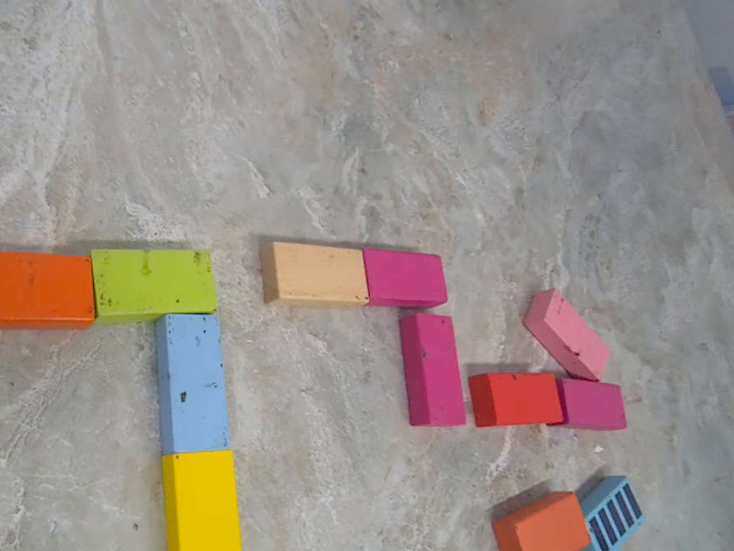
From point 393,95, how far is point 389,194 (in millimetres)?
72

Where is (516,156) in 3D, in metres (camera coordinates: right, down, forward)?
(0.100, -0.080, 0.478)

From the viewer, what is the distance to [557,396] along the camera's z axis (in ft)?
1.32

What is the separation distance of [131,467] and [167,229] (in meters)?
0.11

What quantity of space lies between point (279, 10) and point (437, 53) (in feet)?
0.44

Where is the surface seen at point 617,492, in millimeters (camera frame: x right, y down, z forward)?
(150, 132, 416)

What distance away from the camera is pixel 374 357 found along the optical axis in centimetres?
33.5

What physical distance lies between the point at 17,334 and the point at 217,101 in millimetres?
169

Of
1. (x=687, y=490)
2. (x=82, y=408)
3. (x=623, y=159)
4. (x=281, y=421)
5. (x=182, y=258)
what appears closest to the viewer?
(x=82, y=408)

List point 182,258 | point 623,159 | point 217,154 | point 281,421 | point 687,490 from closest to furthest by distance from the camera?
point 182,258
point 281,421
point 217,154
point 687,490
point 623,159

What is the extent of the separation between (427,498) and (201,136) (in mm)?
226

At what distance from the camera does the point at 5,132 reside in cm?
23.1

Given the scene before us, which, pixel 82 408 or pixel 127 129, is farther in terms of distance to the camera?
pixel 127 129

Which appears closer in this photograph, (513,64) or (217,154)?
(217,154)

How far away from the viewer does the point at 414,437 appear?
1.106 feet

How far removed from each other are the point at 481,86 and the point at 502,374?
0.692 feet

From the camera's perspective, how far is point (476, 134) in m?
0.46

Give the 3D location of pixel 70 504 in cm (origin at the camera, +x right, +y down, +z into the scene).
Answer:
(-12.2, 9.1, 20.5)

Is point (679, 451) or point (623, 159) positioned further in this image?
point (623, 159)

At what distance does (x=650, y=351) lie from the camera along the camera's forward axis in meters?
0.51

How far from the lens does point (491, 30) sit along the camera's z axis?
50.8 centimetres

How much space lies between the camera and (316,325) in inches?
12.43

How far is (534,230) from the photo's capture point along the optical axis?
18.33 inches
